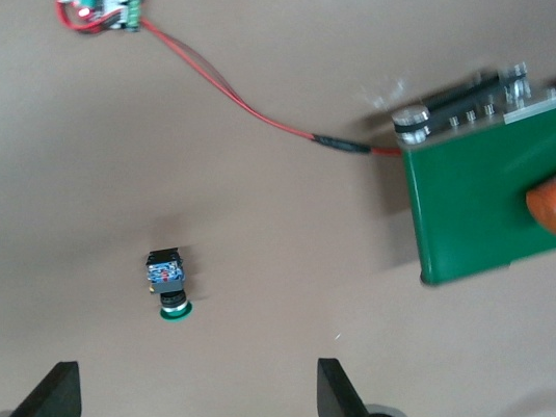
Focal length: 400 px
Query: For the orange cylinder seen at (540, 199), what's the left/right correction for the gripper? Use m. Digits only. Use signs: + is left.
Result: -0.282
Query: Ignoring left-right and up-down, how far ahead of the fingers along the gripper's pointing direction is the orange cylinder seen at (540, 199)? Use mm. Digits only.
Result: 188
